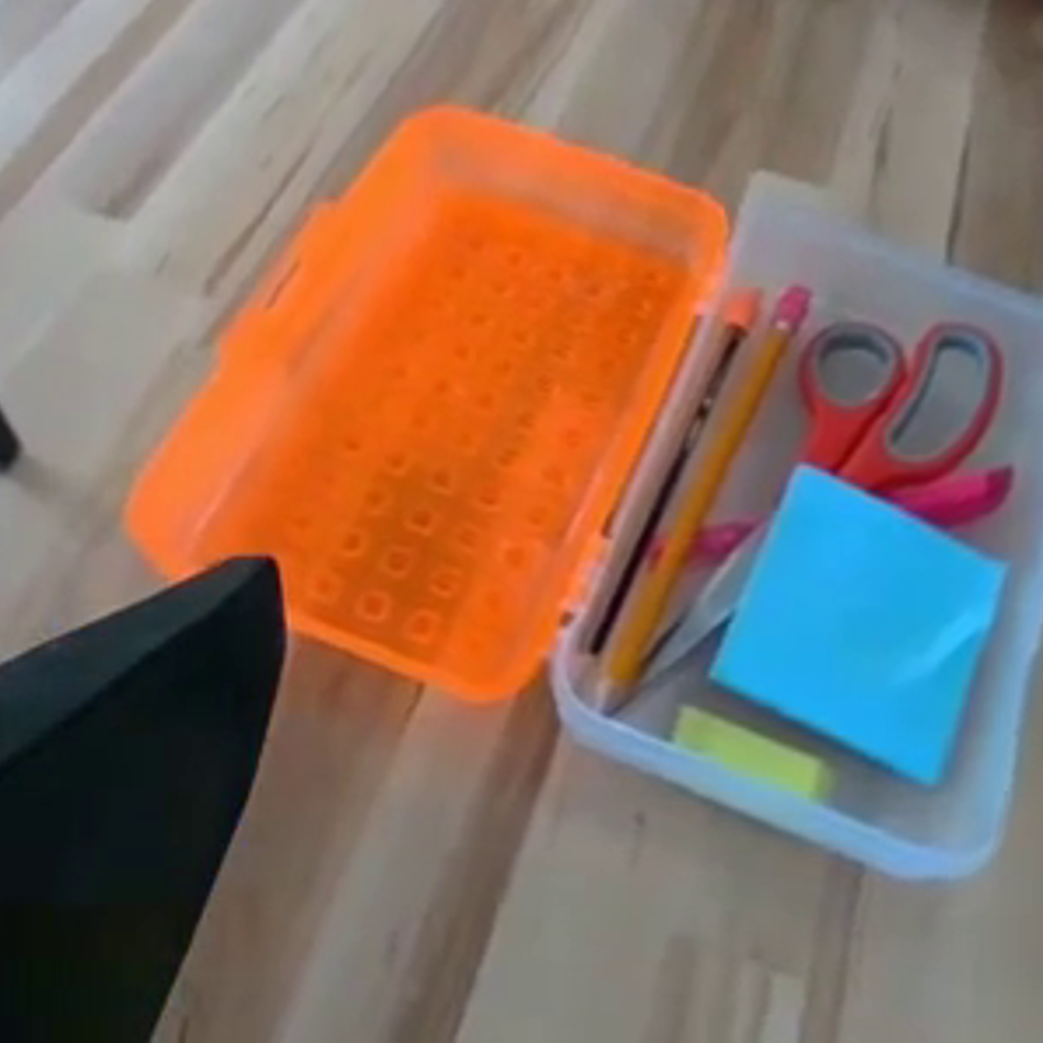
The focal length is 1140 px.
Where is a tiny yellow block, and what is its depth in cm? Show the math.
Location: (750, 754)
Opposite edges: (675, 722), (827, 787)
Span in pixels = sqrt((827 - 675)**2 + (787 - 722)**2) = 165 px
True span ~ 4.9 cm
Distance = focal length * true span / span in pixels = 1140 * 4.9 / 165 = 33.9 cm
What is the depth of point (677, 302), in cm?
44.6
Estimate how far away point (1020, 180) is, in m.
0.517
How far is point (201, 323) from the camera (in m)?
0.422
